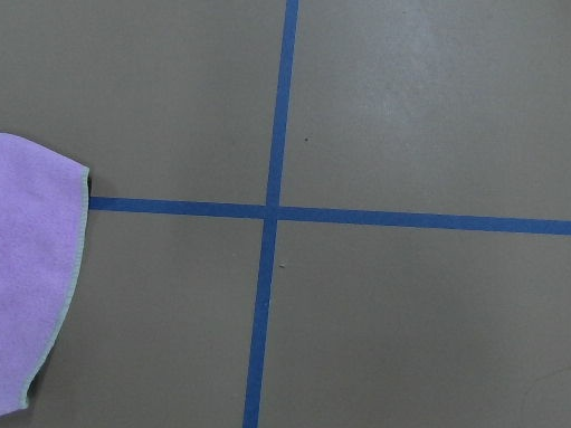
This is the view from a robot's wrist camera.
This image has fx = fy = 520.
Input: Where along the depth axis is pixel 72,117, counting from the camera, in centimetres?
Output: 40.6 centimeters from the camera.
Input: Pixel 304,296: more than 16 centimeters from the lens or not?
Output: Yes.
Input: Could you estimate how far pixel 39,264 is from the camera, in centimetres?
Output: Its depth is about 37.1 centimeters.
